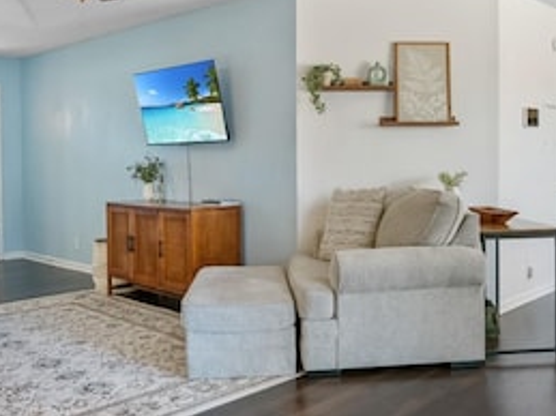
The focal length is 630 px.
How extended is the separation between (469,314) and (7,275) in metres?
4.91

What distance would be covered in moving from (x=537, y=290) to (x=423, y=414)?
8.16 feet

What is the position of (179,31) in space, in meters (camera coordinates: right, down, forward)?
(-0.84, -1.54, 5.43)

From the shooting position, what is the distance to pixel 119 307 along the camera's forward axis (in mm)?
5128

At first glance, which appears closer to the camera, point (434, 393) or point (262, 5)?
point (434, 393)

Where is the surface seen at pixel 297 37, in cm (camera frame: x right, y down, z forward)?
(15, -123, 443)

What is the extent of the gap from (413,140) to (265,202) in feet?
3.97

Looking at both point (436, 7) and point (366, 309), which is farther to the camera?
point (436, 7)

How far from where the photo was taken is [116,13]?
5.44 meters

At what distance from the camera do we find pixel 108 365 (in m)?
3.74

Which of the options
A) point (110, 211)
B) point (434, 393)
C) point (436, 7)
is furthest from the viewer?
point (110, 211)

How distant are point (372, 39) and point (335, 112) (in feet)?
1.92

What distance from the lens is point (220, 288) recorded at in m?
3.66

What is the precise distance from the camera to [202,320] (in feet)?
11.3

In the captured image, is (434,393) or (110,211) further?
(110,211)

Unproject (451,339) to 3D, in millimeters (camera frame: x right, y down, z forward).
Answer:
(971, 722, 3499)

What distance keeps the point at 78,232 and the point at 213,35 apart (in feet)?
9.65

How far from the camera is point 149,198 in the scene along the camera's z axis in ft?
18.5

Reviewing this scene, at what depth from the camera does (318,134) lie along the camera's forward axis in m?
4.50

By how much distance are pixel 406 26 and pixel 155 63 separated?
7.92 ft

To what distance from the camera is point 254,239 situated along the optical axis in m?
4.95

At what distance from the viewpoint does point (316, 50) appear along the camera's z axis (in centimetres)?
443

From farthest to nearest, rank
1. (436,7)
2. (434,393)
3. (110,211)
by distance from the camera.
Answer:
(110,211), (436,7), (434,393)
